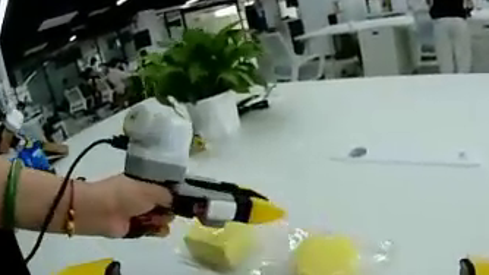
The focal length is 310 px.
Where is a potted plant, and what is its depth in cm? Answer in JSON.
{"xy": [208, 68], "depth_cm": 79.4}
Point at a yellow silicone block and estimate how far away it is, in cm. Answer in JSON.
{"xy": [325, 258], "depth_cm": 33.2}
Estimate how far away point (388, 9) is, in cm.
531.0
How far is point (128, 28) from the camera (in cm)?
546.8
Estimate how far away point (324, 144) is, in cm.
70.4
